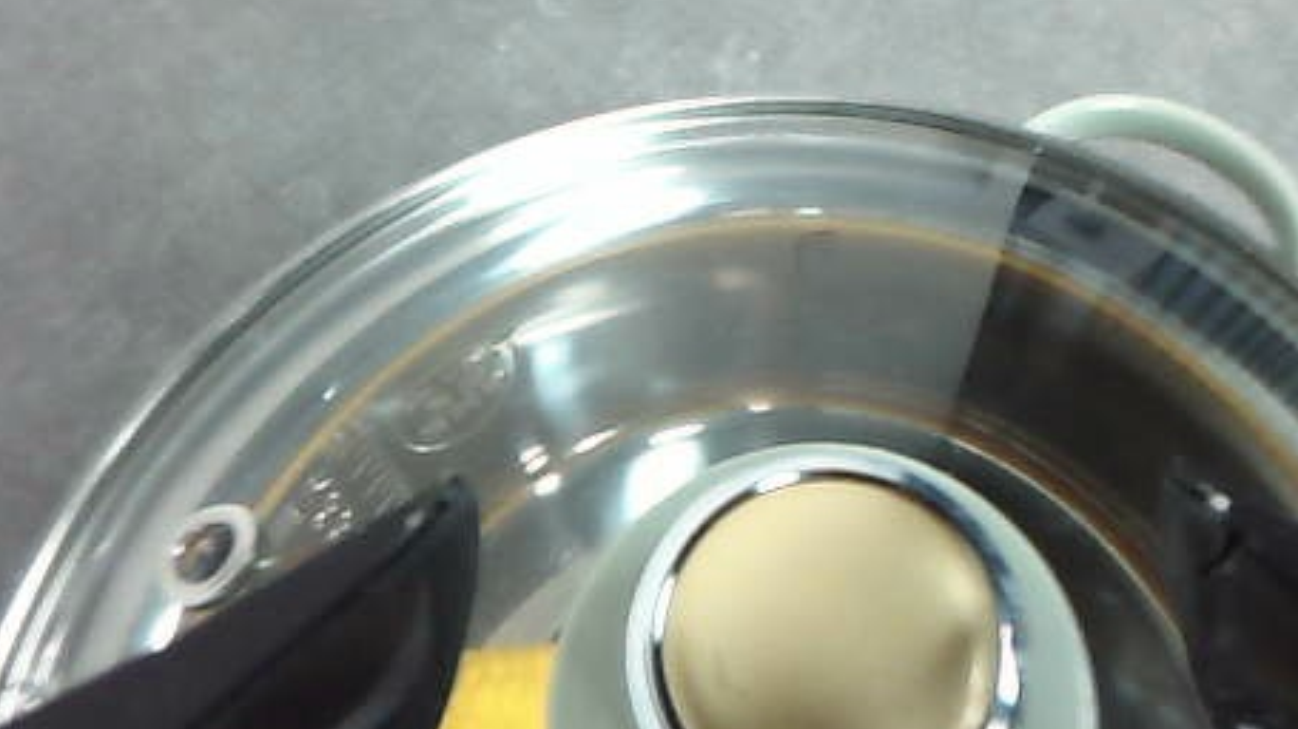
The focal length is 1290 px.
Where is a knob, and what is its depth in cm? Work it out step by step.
Position in the image: (829, 633)
Edge pixels: (680, 723), (986, 570)
Span in pixels = √((986 − 680)² + (723 − 570)²) = 342 px
Real span ≈ 3.9 cm
Depth = focal length × real span ÷ span in pixels = 1290 × 3.9 ÷ 342 = 14.7 cm
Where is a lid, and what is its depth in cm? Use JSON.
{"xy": [744, 254], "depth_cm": 26.1}
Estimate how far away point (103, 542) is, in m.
0.20
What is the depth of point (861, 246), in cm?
26.1
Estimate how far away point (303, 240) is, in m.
0.39
